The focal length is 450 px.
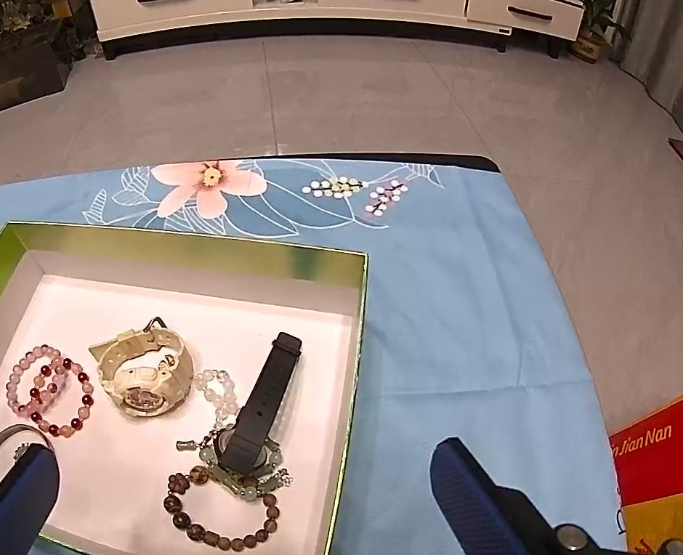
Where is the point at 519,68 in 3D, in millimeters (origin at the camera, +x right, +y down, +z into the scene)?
(812, -900, 1689)

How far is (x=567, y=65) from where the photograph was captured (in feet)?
6.021

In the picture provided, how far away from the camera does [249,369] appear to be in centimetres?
30.1

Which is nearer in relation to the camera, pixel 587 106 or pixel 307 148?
pixel 307 148

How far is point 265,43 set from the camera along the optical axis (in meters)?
1.554

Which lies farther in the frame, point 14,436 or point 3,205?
point 3,205

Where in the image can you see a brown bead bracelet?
[222, 516]

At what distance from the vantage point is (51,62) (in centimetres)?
123.7

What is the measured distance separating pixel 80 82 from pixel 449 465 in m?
1.786

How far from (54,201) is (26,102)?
4.584ft

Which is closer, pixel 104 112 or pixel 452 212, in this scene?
pixel 452 212

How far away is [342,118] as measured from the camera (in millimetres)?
1287

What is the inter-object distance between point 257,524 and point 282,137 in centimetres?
110.8

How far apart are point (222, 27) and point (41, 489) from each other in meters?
1.795

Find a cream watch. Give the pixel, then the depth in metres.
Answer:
(142,378), 0.247 metres

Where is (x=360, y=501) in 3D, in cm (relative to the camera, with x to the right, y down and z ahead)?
(1.7, 13.9, 25.8)

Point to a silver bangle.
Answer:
(0, 441)

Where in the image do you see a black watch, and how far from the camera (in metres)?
(264, 400), 0.254 metres

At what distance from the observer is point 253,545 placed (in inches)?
9.01

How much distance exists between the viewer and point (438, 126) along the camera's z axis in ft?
4.315

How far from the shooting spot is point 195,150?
114.8 cm
